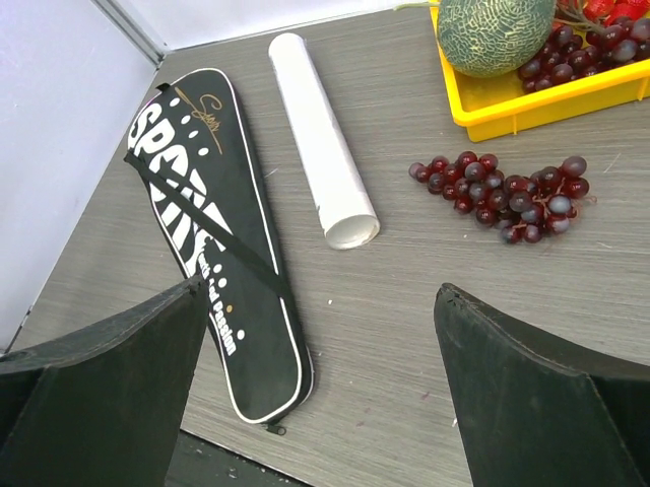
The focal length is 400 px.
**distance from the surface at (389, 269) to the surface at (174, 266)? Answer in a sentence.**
The estimated distance from the surface at (174, 266) to the surface at (389, 269) is 34.0 cm.

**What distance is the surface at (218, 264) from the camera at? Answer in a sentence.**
Along the camera's viewing axis, the surface at (218, 264) is 51.6 cm out.

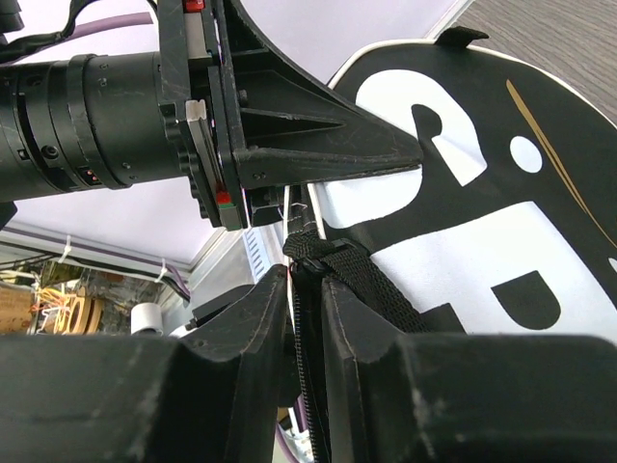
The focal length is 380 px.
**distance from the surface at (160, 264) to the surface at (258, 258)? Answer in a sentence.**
The estimated distance from the surface at (258, 258) to the surface at (160, 264) is 21.2 cm.

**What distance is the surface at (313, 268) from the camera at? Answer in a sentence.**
Along the camera's viewing axis, the surface at (313, 268) is 13.9 cm out.

